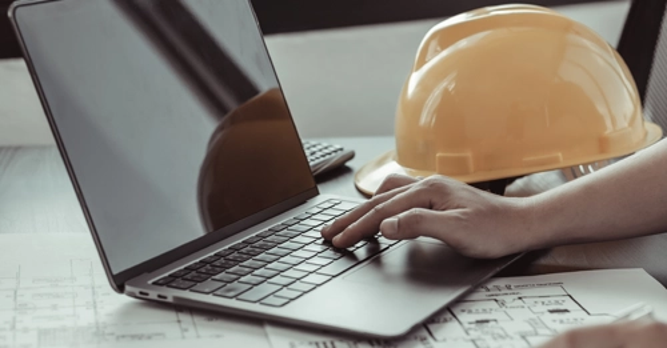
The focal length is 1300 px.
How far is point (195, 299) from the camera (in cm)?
95.2
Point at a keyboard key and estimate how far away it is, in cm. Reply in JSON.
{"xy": [351, 260], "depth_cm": 102.8}
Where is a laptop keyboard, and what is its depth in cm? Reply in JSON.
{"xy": [278, 262], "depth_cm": 102.3}
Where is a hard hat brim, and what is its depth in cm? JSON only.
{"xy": [392, 167], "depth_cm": 133.5}
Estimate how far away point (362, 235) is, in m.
1.05
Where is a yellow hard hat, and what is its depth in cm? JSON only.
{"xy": [512, 99], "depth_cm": 124.0}
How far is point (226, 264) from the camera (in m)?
1.02
